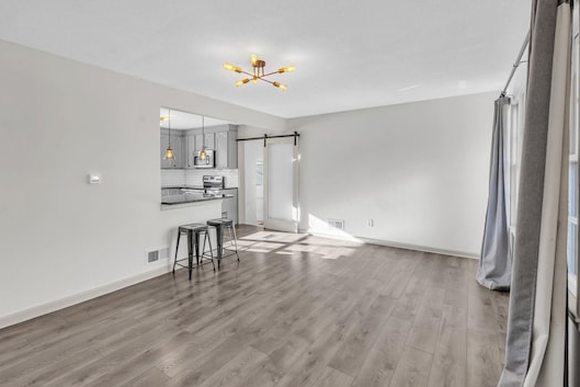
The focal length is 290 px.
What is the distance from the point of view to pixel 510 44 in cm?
272

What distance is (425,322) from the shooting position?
2749mm

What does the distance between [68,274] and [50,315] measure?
39 cm

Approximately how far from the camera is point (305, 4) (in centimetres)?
200

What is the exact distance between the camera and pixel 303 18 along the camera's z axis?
2.17 meters

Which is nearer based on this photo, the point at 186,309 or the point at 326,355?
the point at 326,355

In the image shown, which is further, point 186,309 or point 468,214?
point 468,214

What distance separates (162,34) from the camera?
2.41 m

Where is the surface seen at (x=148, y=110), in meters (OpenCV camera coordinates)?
(-1.83, -1.08, 3.63)

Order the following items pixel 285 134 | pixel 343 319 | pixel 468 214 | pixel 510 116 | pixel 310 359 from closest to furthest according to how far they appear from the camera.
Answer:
pixel 310 359 < pixel 343 319 < pixel 510 116 < pixel 468 214 < pixel 285 134

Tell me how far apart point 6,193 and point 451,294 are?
4.61 metres

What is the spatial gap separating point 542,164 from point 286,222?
18.3 ft

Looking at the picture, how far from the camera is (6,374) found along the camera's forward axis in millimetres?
2010

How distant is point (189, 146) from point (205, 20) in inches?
244

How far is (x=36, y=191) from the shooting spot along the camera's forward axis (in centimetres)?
273

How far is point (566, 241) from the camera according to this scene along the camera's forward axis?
4.09 feet

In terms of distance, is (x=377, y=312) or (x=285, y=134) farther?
(x=285, y=134)

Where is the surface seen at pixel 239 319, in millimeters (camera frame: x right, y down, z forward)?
(-481, 1183, 2764)

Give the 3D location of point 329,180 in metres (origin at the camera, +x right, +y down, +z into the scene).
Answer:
(0.80, -0.28, 5.97)

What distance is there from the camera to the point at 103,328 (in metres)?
2.60

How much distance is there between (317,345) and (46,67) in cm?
361

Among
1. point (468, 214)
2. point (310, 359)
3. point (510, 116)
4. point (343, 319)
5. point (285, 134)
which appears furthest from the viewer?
point (285, 134)

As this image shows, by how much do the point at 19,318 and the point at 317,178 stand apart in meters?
4.88
